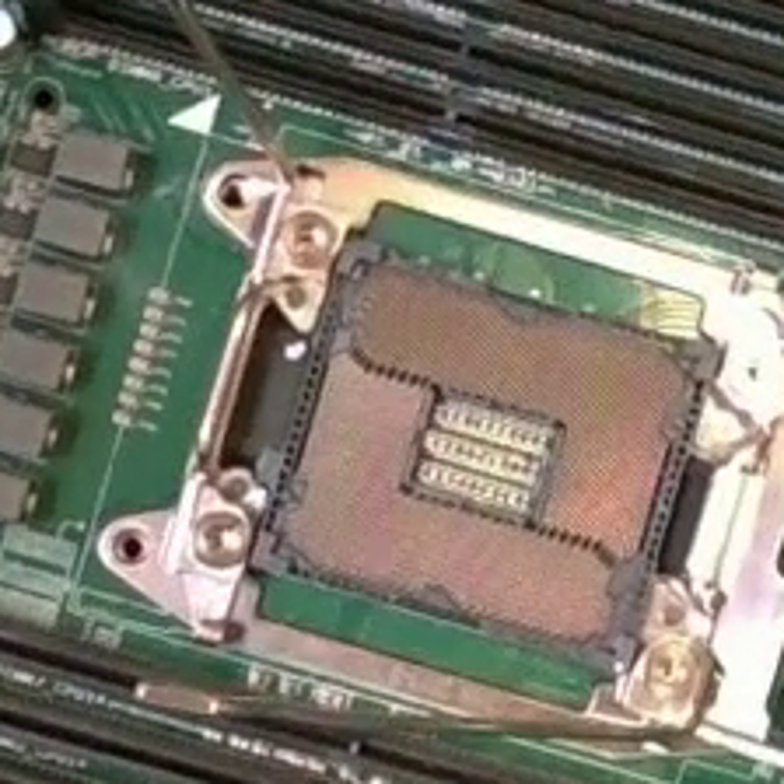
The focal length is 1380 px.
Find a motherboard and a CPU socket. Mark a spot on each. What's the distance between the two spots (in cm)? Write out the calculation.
Motherboard: at (624, 547), depth ≈ 20.8 cm
CPU socket: at (428, 442), depth ≈ 21.0 cm
Gap in the image plane ≈ 3.3 cm
Depth gap = 21.0 − 20.8 = 0.2 cm
Distance = √(gap in the image plane² + depth gap²) = √(3.3² + 0.2²) = 3.3 cm
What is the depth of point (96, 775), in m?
0.209
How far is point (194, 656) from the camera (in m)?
0.211
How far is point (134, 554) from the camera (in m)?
0.214
